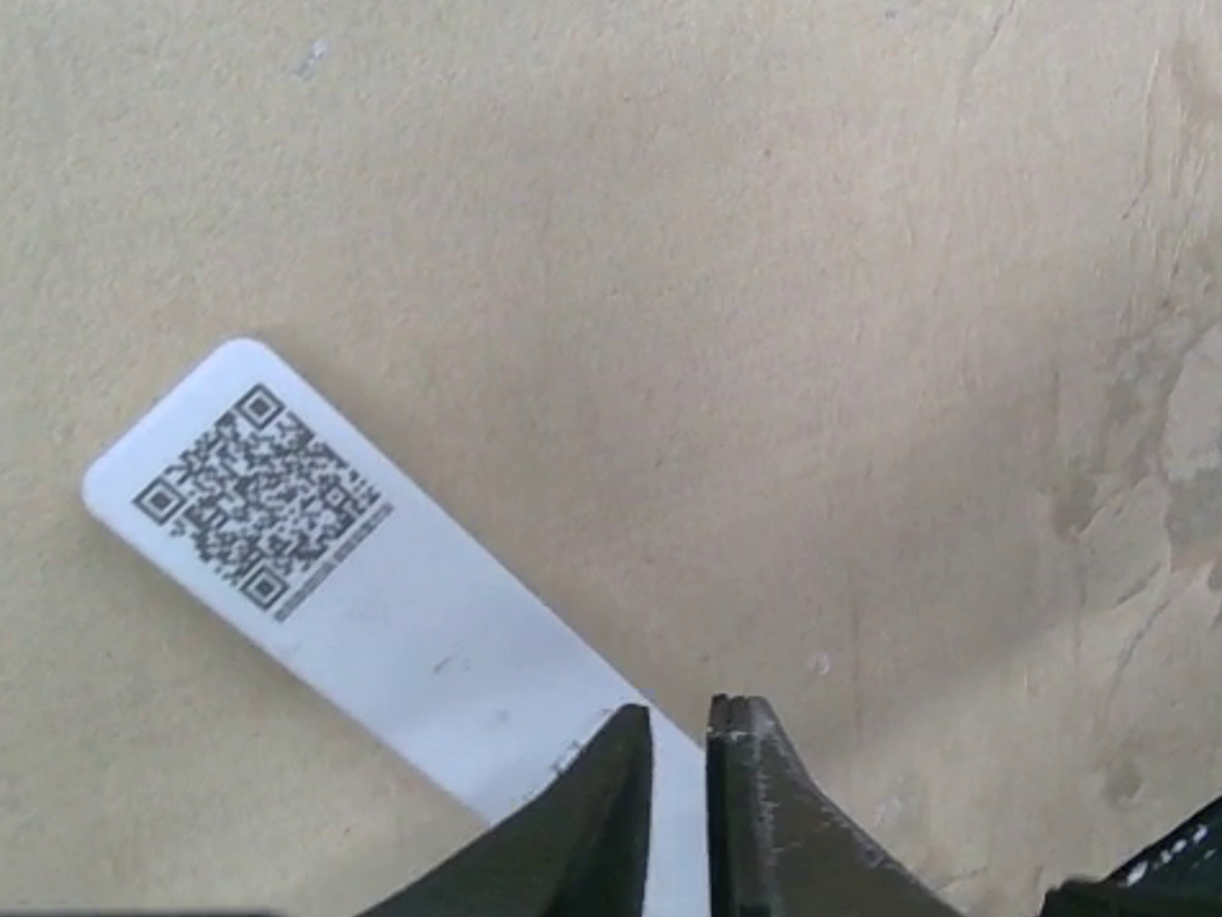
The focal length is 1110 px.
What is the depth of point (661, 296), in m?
0.215
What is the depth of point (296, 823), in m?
0.197
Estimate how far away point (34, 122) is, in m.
0.164
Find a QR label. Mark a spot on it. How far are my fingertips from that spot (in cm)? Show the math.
Where the fingertips would meet: pixel (694, 715), depth ≈ 14.8 cm
QR label: pixel (258, 497), depth ≈ 16.7 cm
Forward = object depth − fingertip depth = 16.7 − 14.8 = 1.9 cm
Right of the fingertips ≈ -6.7 cm
Down from the fingertips ≈ -3.0 cm
Total distance = √(forward² + right² + down²) = √(1.9² + (-6.7)² + (-3.0)²) = 7.6 cm
